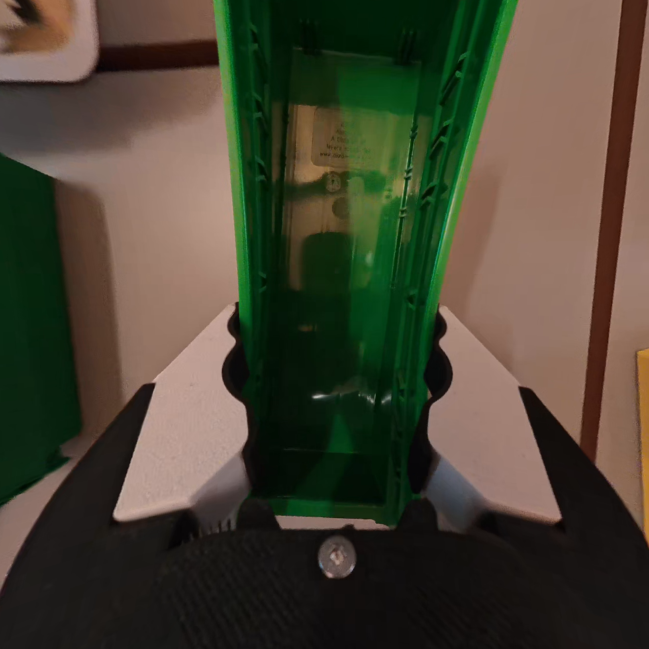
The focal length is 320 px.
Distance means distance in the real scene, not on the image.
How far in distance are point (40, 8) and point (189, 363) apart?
266mm

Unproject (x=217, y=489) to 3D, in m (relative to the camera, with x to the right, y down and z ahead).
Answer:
(-0.022, 0.034, 0.066)

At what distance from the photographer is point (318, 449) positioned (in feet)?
0.69

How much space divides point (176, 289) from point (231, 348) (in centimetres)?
26.6

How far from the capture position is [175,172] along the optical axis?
319 millimetres

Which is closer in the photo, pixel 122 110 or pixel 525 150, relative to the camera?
pixel 525 150

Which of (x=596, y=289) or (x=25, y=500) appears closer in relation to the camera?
(x=596, y=289)

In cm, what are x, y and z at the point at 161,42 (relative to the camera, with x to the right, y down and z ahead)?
(-14.5, -25.3, 30.2)

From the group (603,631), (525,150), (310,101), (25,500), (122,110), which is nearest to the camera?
(603,631)

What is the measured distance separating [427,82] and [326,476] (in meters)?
0.23

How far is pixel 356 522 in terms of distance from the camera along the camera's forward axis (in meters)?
0.36

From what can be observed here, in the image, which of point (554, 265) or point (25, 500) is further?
point (25, 500)

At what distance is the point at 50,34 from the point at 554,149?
0.40 m

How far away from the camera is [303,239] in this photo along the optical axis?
0.638ft

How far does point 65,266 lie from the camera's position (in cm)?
34.1

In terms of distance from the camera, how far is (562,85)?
0.927ft

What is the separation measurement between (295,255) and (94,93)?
0.29 m

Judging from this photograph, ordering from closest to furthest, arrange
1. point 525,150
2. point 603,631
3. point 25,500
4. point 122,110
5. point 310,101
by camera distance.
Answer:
point 603,631 < point 310,101 < point 525,150 < point 122,110 < point 25,500

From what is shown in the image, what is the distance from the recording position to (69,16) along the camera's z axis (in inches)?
8.32

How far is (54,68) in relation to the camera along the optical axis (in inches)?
12.16

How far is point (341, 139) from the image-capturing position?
189mm

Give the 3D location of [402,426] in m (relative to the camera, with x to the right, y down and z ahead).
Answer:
(0.039, 0.050, 0.153)

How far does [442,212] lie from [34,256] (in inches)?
14.08
